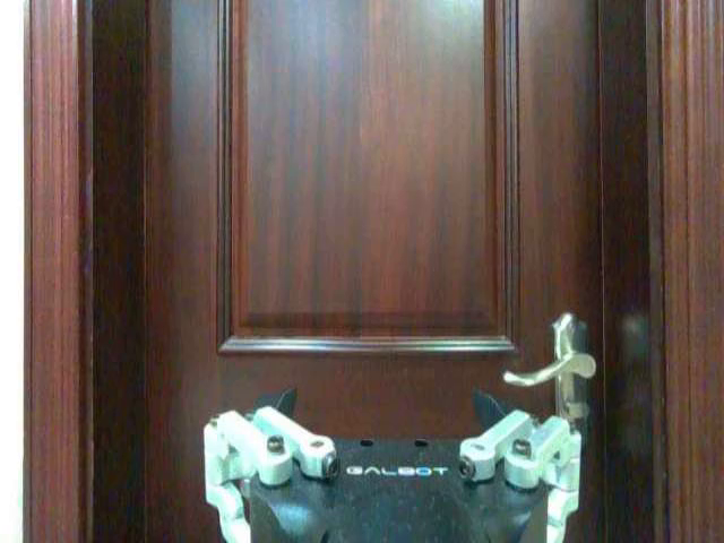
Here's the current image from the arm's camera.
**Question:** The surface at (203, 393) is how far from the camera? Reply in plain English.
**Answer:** Looks like 21.5 inches.

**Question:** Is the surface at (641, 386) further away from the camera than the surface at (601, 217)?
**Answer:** No.

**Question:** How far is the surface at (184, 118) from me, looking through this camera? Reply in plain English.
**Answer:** 21.8 inches from the camera.

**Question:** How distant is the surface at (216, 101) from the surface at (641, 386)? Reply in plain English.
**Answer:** Straight line: 25.1 inches.

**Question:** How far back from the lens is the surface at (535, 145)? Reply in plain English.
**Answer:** The depth is 20.3 inches.

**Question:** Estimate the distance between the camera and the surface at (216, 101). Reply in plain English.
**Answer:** It's 21.7 inches away.

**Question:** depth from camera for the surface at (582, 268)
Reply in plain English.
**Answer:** 20.0 inches from the camera.

